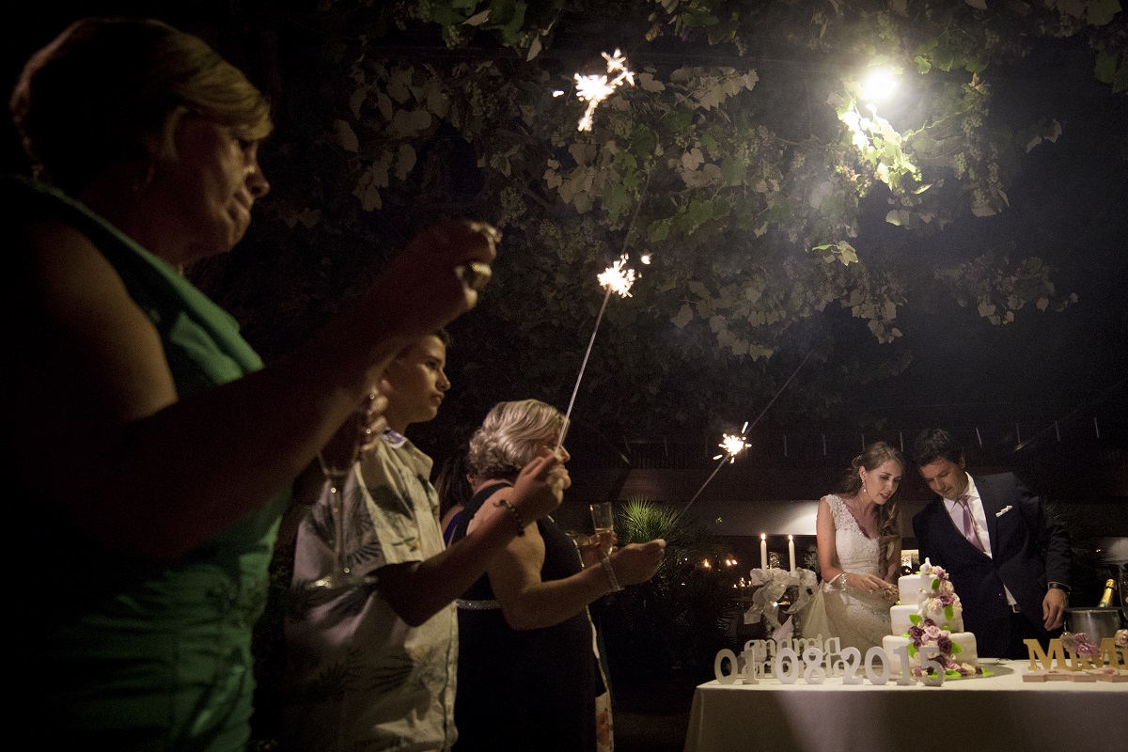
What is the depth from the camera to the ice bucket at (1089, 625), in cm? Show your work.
Edge pixels: (1064, 626), (1120, 626)
True size across the line of sight ≈ 24.0 cm
Size in the image = 1120 − 1064 = 56 px
Focal length ≈ 790 px
Distance = focal length × true size / size in the image = 790 × 24.0 / 56 = 338.6 cm
